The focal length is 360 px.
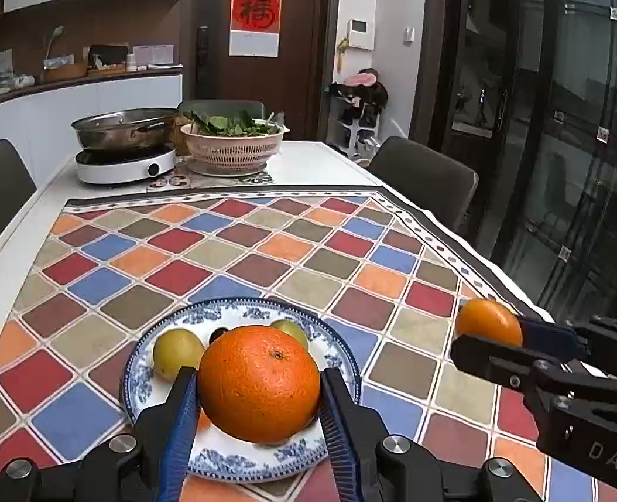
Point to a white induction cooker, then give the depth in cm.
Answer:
(126,163), 68.0 cm

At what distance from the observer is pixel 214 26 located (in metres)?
1.954

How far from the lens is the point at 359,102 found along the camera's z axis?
206.7cm

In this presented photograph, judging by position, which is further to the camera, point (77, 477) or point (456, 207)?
point (456, 207)

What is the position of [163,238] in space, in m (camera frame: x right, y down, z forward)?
(-0.226, -0.022, 0.530)

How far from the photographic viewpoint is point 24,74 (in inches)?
57.17

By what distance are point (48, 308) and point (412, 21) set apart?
2206 millimetres

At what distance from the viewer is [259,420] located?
0.090 m

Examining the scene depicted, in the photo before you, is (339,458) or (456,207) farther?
(456,207)

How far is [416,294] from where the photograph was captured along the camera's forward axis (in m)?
0.481

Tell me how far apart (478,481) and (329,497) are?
0.206m

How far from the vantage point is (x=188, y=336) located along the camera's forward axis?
296 mm

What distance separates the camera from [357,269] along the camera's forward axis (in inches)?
20.35

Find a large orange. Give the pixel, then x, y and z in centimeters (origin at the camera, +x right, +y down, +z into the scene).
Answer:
[259, 383], at (-1.3, 3.6, 9.3)

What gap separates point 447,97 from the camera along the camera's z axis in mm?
1827

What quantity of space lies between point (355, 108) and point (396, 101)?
0.260 meters

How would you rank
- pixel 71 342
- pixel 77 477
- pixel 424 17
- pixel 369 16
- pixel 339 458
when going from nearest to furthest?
1. pixel 77 477
2. pixel 339 458
3. pixel 71 342
4. pixel 424 17
5. pixel 369 16

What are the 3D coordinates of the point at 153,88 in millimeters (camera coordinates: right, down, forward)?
(-782, -882, 1643)

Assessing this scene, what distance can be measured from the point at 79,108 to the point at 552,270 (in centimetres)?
235.7
